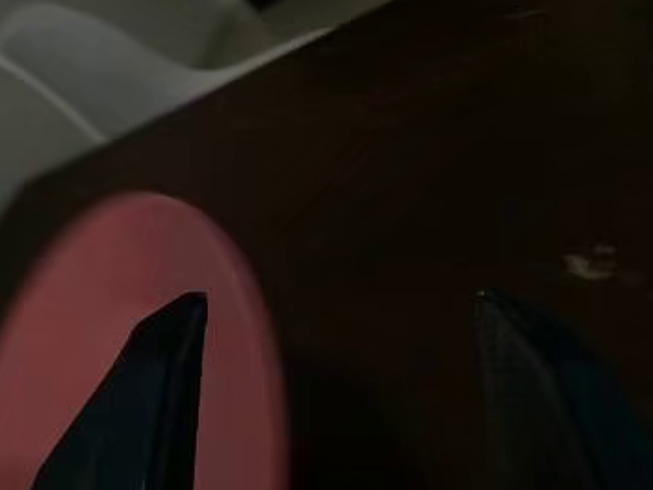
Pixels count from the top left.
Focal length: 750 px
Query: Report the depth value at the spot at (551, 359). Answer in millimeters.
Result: 88 millimetres
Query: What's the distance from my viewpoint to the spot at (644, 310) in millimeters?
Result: 236 millimetres
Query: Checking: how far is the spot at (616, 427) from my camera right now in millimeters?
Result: 79 millimetres
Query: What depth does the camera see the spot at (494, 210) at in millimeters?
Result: 304 millimetres
